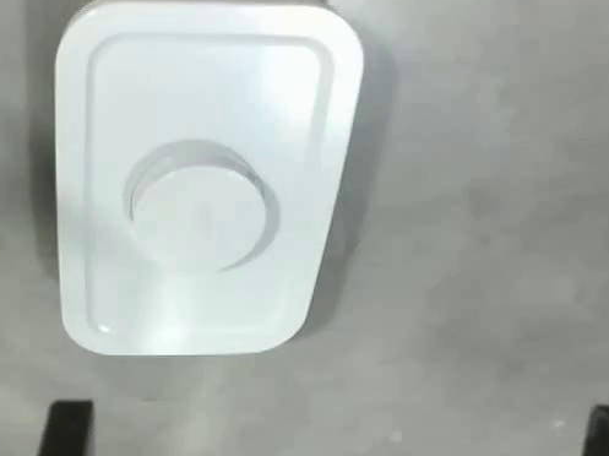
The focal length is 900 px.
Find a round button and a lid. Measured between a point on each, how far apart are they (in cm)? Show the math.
Round button: at (201, 213), depth ~ 33.3 cm
Lid: at (206, 79), depth ~ 30.4 cm
Difference in the image plane ~ 4.2 cm
Depth difference = 33.3 - 30.4 = 2.9 cm
Distance = sqrt(difference in the image plane**2 + depth difference**2) = sqrt(4.2**2 + 2.9**2) = 5.1 cm
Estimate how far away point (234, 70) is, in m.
0.303
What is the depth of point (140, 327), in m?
0.380
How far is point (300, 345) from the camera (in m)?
0.442
